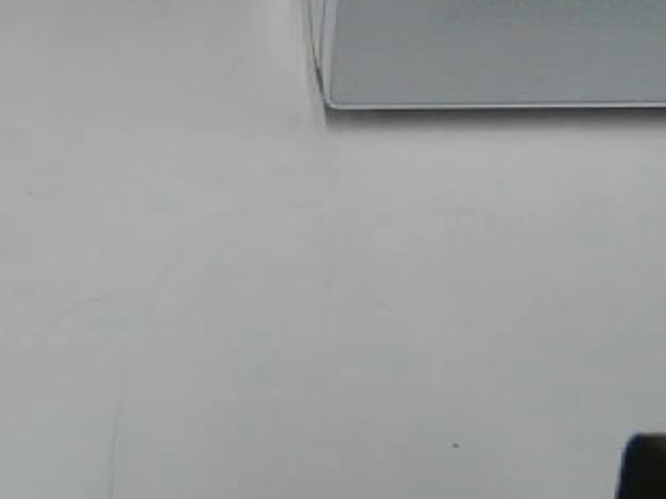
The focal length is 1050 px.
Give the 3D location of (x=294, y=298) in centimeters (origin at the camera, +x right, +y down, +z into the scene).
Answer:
(-1.7, 2.2, 46.9)

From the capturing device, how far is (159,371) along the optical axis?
17.15 inches

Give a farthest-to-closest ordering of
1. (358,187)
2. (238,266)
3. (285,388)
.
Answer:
(358,187) → (238,266) → (285,388)

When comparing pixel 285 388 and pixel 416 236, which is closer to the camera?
pixel 285 388

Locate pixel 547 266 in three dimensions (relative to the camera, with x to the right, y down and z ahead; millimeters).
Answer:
(95, 8, 493)

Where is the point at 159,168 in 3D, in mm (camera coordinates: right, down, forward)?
(-85, -40, 518)

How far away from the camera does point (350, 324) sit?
0.46 metres

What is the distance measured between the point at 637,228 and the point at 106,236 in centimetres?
24.6

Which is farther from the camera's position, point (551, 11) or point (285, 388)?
point (551, 11)

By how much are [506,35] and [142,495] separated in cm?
27.3

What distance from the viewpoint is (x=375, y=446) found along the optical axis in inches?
16.59

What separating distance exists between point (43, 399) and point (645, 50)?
1.066 feet

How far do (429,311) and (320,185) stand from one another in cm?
9.0

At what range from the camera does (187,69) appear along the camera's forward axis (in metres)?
0.57

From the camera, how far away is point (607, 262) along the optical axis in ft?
1.63

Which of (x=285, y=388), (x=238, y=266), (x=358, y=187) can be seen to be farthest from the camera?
(x=358, y=187)

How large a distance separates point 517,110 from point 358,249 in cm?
12.8

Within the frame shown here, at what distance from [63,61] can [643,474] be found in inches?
19.69

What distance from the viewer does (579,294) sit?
1.588 ft

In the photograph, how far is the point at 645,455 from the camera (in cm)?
11.9

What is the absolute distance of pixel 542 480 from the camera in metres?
0.42

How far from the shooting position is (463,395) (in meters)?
0.44

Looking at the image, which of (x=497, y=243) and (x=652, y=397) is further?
(x=497, y=243)
